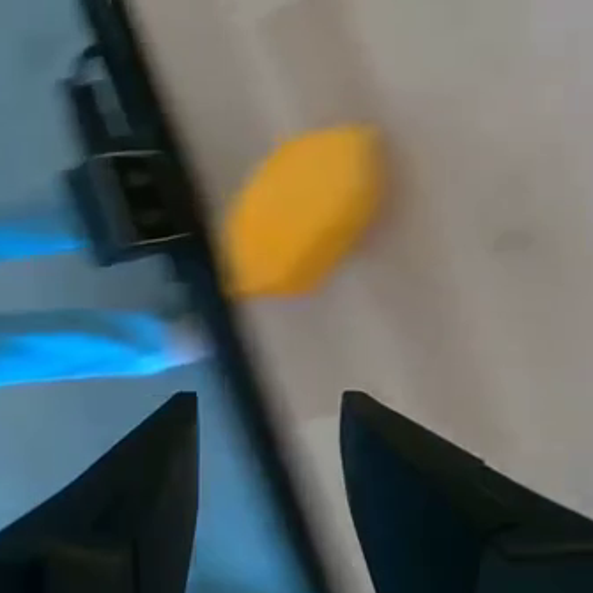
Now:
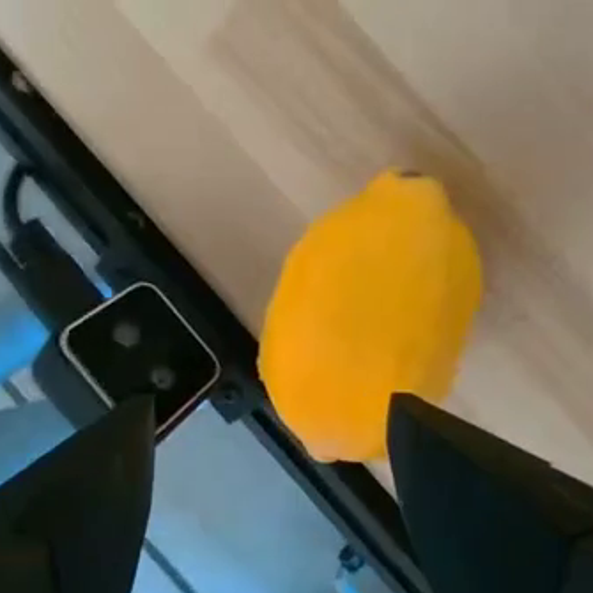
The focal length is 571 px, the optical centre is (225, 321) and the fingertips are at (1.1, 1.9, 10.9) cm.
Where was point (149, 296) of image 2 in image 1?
[159, 163]
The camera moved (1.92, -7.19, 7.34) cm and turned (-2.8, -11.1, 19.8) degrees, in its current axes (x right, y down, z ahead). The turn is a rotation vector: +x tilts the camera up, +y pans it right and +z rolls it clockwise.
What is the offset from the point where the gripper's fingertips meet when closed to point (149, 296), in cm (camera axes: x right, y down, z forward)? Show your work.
In image 1: (159, 163)
Lens distortion: small
With the camera's turn undone = (159, 163) rotated by (2.8, 11.1, -19.8) degrees = (213, 148)
Disparity in y = 148 − 296 = -148 px
Pixels from centre = 148 − 321 = -173 px
Depth = (focal length × move down − pixels from centre × move ahead) ÷ disparity = (571 × (-7.19) − (-173) × 7.34) ÷ (-148) = (-4105.49 − (-1269.82)) ÷ (-148) = -2835.67 ÷ (-148) = 19.2 cm
Right of the camera = (x − centre x) × depth ÷ focal length = (149 − 225) × 19.2 ÷ 571 = -2.6 cm
Down from the camera = (y − centre y) × depth ÷ focal length = (296 − 321) × 19.2 ÷ 571 = -0.8 cm
Offset = (right, down, depth) − fingertips = (-2.6, -0.8, 19.2) − (1.1, 1.9, 10.9) = (-3.7, -2.7, 8.3) cm
Between the fingers? no
